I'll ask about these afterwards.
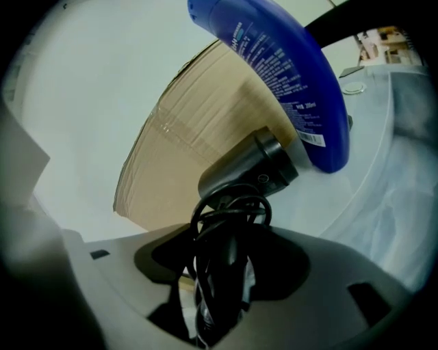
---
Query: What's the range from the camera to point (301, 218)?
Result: about 7.4 cm
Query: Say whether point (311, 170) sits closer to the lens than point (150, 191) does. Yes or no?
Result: yes
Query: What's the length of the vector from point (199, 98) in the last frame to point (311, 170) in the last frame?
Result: about 16.8 cm
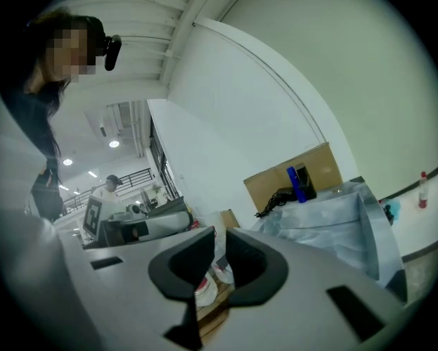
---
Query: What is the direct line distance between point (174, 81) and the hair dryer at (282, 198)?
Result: about 182.1 cm
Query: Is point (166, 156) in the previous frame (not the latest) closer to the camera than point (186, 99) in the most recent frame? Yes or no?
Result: yes
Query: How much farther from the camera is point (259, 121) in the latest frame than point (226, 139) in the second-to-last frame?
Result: 43.7 cm
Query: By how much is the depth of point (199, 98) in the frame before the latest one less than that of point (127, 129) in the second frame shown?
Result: 381.7 cm
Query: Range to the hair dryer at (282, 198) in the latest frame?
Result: about 49.9 cm
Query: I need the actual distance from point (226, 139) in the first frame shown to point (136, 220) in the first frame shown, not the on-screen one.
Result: about 32.0 cm
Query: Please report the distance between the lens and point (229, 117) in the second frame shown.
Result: about 73.6 cm
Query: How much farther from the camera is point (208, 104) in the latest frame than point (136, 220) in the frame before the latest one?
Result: 60.8 cm
